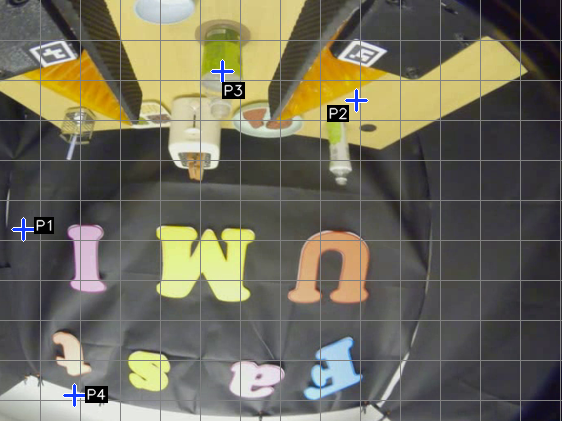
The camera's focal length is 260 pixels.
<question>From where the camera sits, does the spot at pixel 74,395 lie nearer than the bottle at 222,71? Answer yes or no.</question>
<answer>no</answer>
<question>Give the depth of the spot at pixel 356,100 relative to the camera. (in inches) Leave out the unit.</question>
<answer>23.5</answer>
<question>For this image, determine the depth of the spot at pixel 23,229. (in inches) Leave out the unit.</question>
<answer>27.6</answer>
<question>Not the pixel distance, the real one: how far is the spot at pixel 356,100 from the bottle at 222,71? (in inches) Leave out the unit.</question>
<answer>16.1</answer>
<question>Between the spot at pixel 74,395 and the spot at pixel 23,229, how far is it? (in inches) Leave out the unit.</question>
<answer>42.6</answer>
